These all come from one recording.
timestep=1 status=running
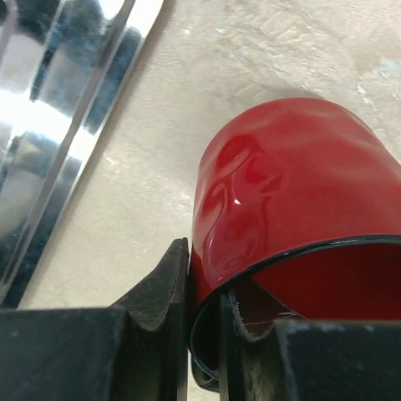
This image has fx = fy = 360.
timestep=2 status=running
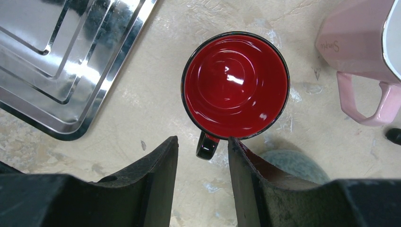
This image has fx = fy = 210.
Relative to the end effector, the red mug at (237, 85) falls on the right.
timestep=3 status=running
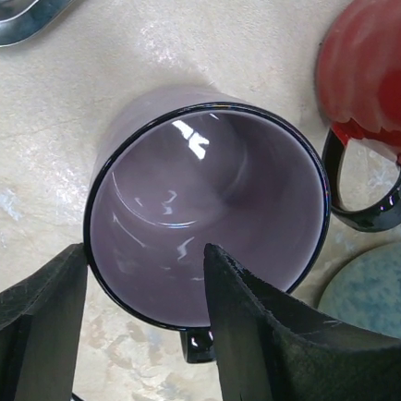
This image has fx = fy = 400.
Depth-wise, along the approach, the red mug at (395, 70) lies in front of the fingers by 5.0cm.
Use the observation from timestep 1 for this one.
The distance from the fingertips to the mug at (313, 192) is 6.1cm.
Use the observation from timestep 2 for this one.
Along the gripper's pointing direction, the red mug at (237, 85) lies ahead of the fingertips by 9.3cm.
